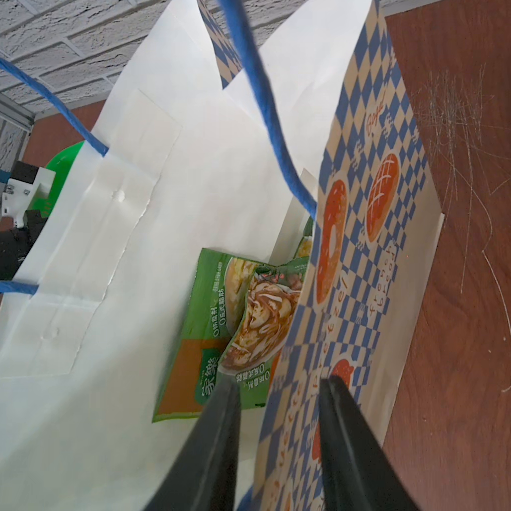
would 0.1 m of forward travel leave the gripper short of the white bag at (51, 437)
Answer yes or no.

No.

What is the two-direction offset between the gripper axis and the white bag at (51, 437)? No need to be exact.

Translate 0.14 m left and 0.12 m down.

